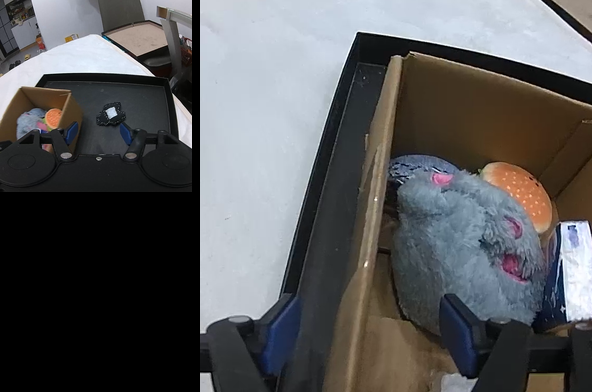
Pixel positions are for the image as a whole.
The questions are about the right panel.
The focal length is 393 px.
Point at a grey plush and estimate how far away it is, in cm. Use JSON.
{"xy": [460, 248], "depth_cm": 17.3}
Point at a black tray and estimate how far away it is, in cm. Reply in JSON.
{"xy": [323, 200], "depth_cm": 25.9}
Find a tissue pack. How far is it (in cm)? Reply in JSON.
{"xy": [575, 269], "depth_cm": 16.4}
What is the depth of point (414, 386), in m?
0.189
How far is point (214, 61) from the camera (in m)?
0.342
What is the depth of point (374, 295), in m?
0.216
